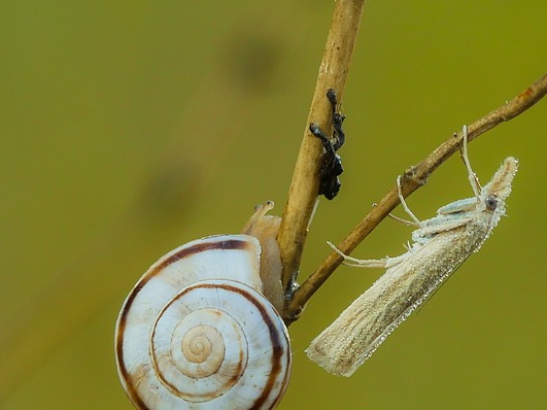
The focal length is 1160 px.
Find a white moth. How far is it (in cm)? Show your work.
Position in the image: (413, 270)
Opposite edges: (322, 367), (516, 161)
Apparent size = sqrt((516 - 322)**2 + (367 - 161)**2) = 283 px
True size ~ 2.2 cm
Distance = focal length * true size / apparent size = 1160 * 2.2 / 283 = 9.0 cm
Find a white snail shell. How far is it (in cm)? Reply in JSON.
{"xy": [204, 342], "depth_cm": 7.4}
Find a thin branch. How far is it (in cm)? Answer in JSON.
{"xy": [440, 156], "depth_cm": 7.4}
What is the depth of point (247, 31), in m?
0.073
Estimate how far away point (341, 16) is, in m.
0.073
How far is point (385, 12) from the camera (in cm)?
11.2
